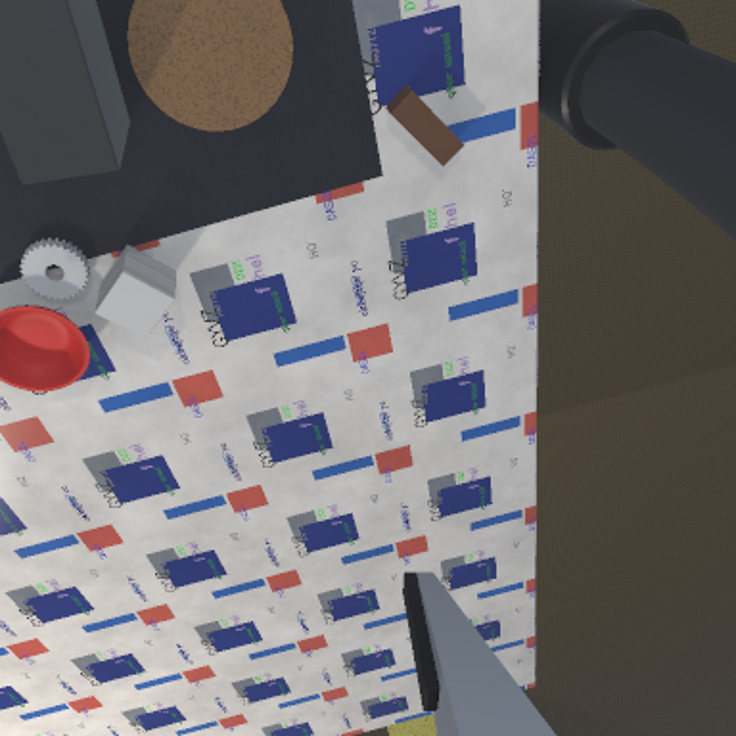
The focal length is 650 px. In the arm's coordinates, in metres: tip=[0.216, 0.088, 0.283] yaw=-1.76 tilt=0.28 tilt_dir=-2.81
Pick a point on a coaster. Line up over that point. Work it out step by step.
Coaster: pixel (211, 58)
Where the gripper would land: (182, 60)
Gap right in the picture ≈ 0.017 m
Gap up in the picture ≈ 0.001 m
Picture right, in the arm's axes = (cos(yaw), sin(yaw)) = (cos(-1.76), sin(-1.76)) = (-0.188, -0.982)
Picture up, in the arm's axes = (-sin(yaw), cos(yaw)) = (0.982, -0.188)
Move = gap right × picture right + gap up × picture up = 0.017 × (-0.188, -0.982) + 0.001 × (0.982, -0.188) = (-0.002, -0.017) m
Target = tip + move = (0.216, 0.088) + (-0.002, -0.017) = (0.214, 0.071) m
Length of the move = √((-0.002)² + (-0.017)²) = 0.017 m
Lined up already (within 0.02 m)? 0.017 < 0.02, so yes
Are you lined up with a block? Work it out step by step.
Block: pixel (48, 83)
Where the gripper would land: (182, 60)
Gap right in the picture ≈ -0.063 m
Gap up in the picture ≈ 0.009 m, after correcting for the viewing angle (in raw pixels, the point is below the landing spot)
Picture right, in the arm's axes = (cos(yaw), sin(yaw)) = (cos(-1.76), sin(-1.76)) = (-0.188, -0.982)
Picture up, in the arm's axes = (-sin(yaw), cos(yaw)) = (0.982, -0.188)
Move = gap right × picture right + gap up × picture up = -0.063 × (-0.188, -0.982) + 0.009 × (0.982, -0.188) = (0.021, 0.060) m
Target = tip + move = (0.216, 0.088) + (0.021, 0.060) = (0.237, 0.148) m
Length of the move = √(0.021² + 0.060²) = 0.064 m
Lined up (within 0.02 m)? 0.064 ≥ 0.02, so no
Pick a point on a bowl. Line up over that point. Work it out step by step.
Bowl: pixel (33, 347)
Where the gripper would land: (182, 60)
Gap right in the picture ≈ -0.139 m
Gap up in the picture ≈ -0.202 m
Picture right, in the arm's axes = (cos(yaw), sin(yaw)) = (cos(-1.76), sin(-1.76)) = (-0.188, -0.982)
Picture up, in the arm's axes = (-sin(yaw), cos(yaw)) = (0.982, -0.188)
Move = gap right × picture right + gap up × picture up = -0.139 × (-0.188, -0.982) + (-0.202) × (0.982, -0.188) = (-0.172, 0.174) m
Target = tip + move = (0.216, 0.088) + (-0.172, 0.174) = (0.044, 0.262) m
Length of the move = √((-0.172)² + 0.174²) = 0.245 m
Lined up already (within 0.02 m)? 0.245 ≥ 0.02, so no
